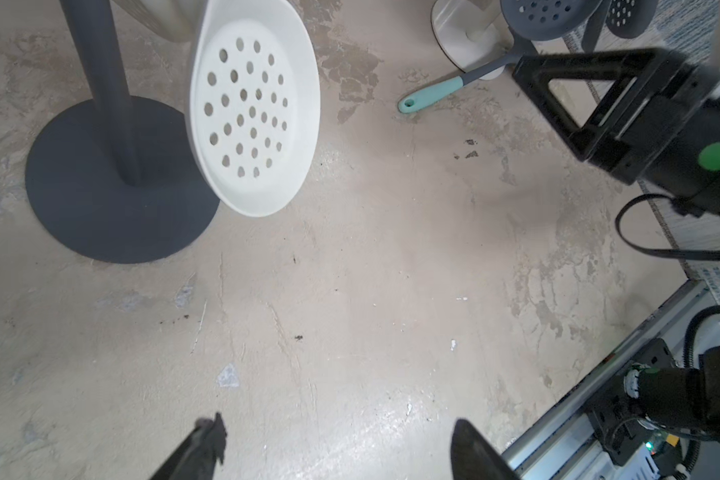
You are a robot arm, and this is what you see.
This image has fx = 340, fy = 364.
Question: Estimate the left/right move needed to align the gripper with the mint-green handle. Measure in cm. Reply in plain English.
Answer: 11.8 cm right.

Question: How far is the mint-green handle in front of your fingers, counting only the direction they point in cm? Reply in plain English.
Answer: Roughly 38.8 cm.

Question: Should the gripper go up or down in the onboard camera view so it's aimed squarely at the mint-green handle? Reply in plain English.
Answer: Up, in the camera frame.

